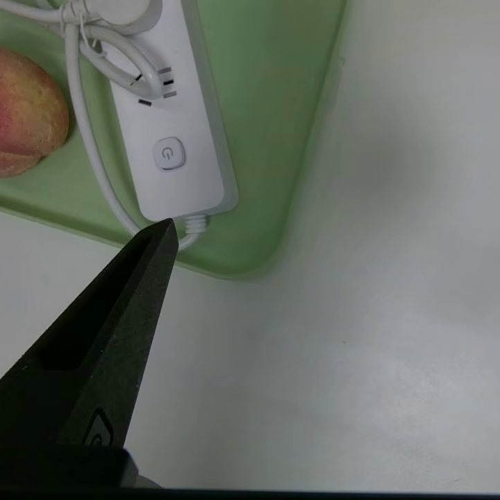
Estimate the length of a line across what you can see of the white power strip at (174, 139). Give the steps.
Real size ≈ 9.8 cm
Edge pixels: (150, 30), (191, 214)
Apparent size = sqrt((191 - 150)^2 + (214 - 30)^2) = 189 px
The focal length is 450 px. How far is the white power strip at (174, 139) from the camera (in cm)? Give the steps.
Depth = focal length * real size / apparent size = 450 * 9.8 / 189 = 23.3 cm
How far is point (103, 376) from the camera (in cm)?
7.6
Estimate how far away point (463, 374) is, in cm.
25.9
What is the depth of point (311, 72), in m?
0.257
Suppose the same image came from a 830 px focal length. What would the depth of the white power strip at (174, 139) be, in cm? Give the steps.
Depth = focal length * real size / apparent size = 830 * 9.8 / 189 = 43.0 cm
